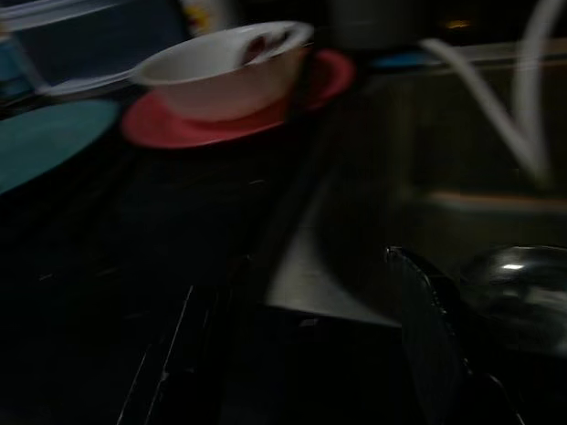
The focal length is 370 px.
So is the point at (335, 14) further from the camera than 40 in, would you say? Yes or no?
no
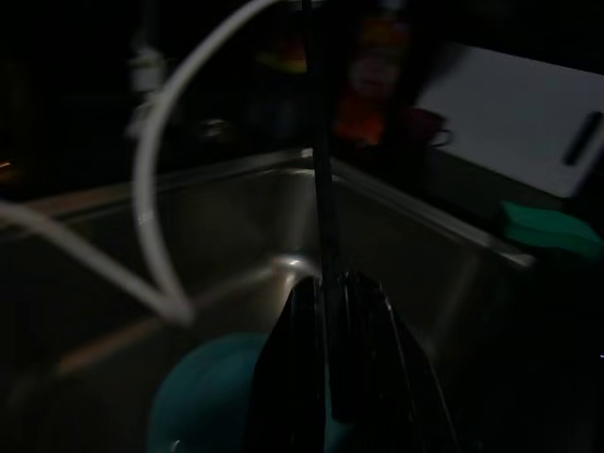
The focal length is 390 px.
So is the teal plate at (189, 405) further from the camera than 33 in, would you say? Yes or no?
no
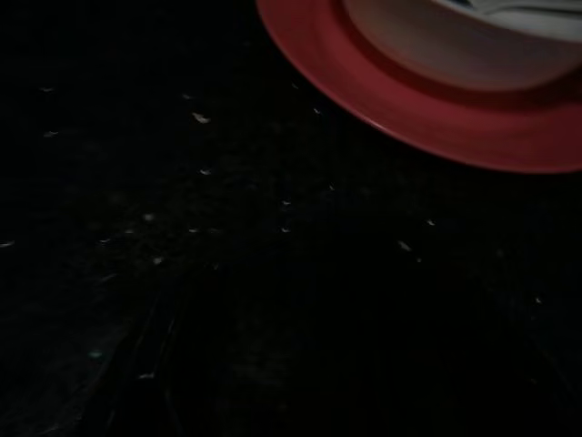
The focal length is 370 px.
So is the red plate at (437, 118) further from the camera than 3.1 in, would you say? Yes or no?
yes
